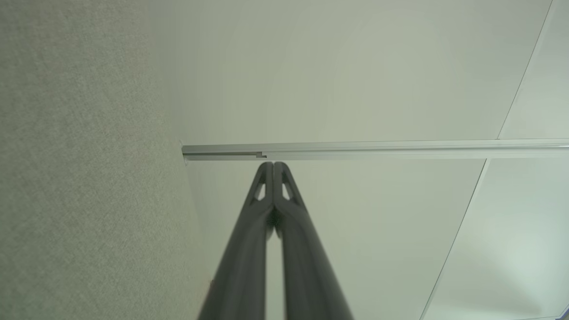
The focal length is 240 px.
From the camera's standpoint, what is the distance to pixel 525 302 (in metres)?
1.09

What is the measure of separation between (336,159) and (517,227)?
793 mm

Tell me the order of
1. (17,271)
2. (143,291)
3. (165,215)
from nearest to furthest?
(17,271) < (143,291) < (165,215)

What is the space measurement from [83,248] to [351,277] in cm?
105.4

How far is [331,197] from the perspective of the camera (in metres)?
0.84

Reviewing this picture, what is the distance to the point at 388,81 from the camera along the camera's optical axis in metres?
0.65

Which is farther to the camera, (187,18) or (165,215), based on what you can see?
(187,18)

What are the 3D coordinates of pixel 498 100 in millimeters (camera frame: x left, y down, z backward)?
(-630, -176, -685)

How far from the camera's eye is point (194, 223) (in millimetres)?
457

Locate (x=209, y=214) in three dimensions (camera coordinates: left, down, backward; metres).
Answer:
(0.274, 0.199, -0.870)

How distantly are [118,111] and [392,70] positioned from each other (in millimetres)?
647

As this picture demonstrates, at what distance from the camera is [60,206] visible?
0.553 ft

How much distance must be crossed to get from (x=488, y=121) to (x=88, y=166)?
3.121 feet

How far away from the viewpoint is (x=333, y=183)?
2.677 feet

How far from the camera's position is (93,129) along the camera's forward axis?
202mm

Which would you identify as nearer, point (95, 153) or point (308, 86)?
point (95, 153)

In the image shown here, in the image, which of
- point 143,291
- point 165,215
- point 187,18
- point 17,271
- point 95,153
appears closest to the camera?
point 17,271

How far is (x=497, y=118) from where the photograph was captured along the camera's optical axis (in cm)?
71.1

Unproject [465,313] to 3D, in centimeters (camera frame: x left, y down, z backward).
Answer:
(-88.2, 74.8, -115.4)

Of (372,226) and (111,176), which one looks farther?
(372,226)

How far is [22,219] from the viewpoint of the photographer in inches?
5.58

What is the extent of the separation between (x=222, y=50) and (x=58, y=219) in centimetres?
55.1

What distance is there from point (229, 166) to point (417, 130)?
23.69 inches
